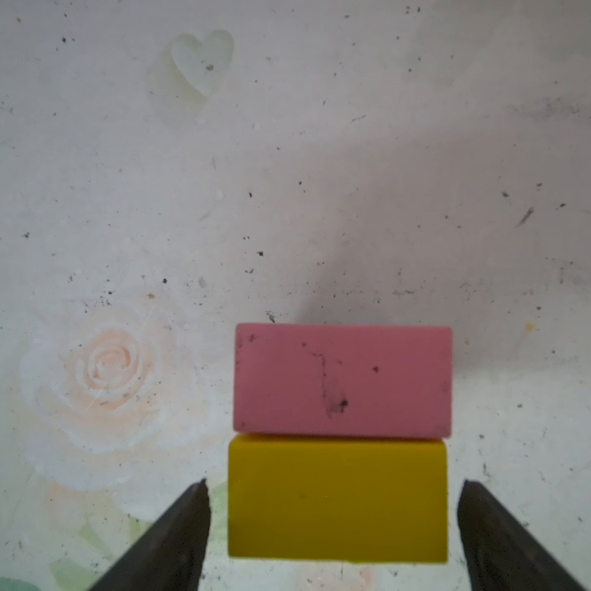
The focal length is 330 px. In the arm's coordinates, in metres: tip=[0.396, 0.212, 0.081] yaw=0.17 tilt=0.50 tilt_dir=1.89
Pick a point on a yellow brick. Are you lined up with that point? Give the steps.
Yellow brick: at (325, 499)
Going straight down, the gripper lands at: (331, 501)
Gap right in the picture ≈ -0.002 m
Gap up in the picture ≈ 0.002 m
Picture right, in the arm's axes = (cos(yaw), sin(yaw)) = (cos(0.17), sin(0.17)) = (0.986, 0.169)
Picture up, in the arm's axes = (-sin(yaw), cos(yaw)) = (-0.169, 0.986)
Move = gap right × picture right + gap up × picture up = -0.002 × (0.986, 0.169) + 0.002 × (-0.169, 0.986) = (-0.002, 0.002) m
New position = tip + move = (0.396, 0.212) + (-0.002, 0.002) = (0.394, 0.214) m
Distance to move = √((-0.002)² + 0.002²) = 0.003 m
Lined up (within 0.02 m)? 0.003 < 0.02, so yes
